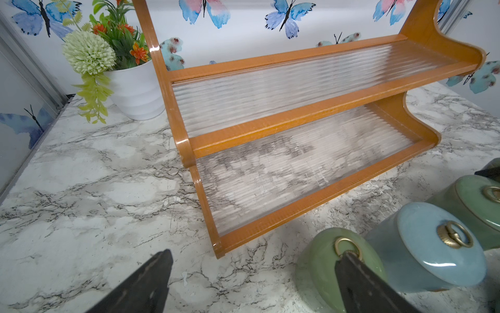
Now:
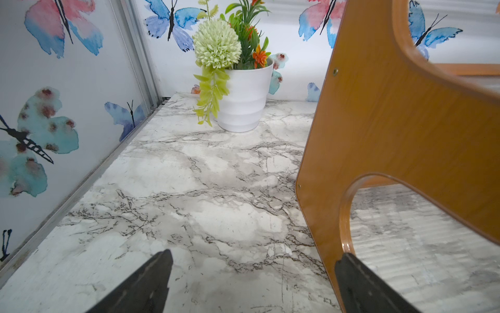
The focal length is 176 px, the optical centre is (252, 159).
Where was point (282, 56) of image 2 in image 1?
[176, 40]
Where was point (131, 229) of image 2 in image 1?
[54, 216]
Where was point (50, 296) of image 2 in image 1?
out of view
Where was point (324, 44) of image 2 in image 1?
[210, 25]
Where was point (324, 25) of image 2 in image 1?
[204, 8]
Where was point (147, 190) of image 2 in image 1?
[63, 185]
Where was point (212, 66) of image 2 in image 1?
[89, 73]
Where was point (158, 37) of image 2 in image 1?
[35, 34]
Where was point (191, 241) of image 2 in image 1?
[105, 211]
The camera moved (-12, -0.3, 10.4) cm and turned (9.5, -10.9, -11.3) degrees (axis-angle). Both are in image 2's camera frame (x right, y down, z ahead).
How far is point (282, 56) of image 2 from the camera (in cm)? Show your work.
In image 1: (176, 40)
Lens distortion: small, but non-square pixels can throw off triangulation
Estimated depth ≈ 41.2 cm
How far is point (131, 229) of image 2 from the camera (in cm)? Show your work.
In image 1: (54, 216)
Lens distortion: small
Without the rotation = (54, 216) rotated by (-9.5, 10.9, 11.3) degrees = (102, 204)
Disparity in x = 102 - 131 = -29 px
Pixels from centre = 102 - 252 = -150 px
Depth = (focal length × move right - pixels from centre × move ahead) / disparity = (176 × (-12) - (-150) × 10.4) / (-29) = (-2112 - (-1560)) / (-29) = -552 / (-29) = 19.0 cm
